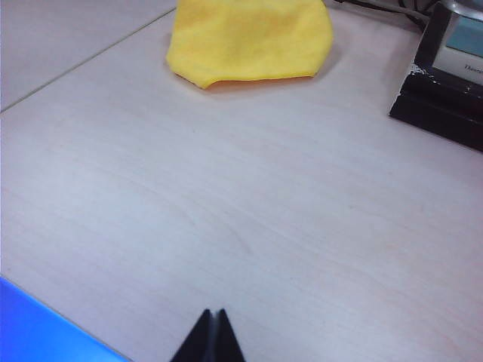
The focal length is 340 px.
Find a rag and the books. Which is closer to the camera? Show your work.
Rag: pixel (250, 39), depth ≈ 39.6 cm
Books: pixel (445, 75), depth ≈ 34.6 cm
Comparison: 34.6 < 39.6
Closer: books
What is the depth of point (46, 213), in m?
0.25
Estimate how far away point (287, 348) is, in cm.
21.0
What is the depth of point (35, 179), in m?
0.27
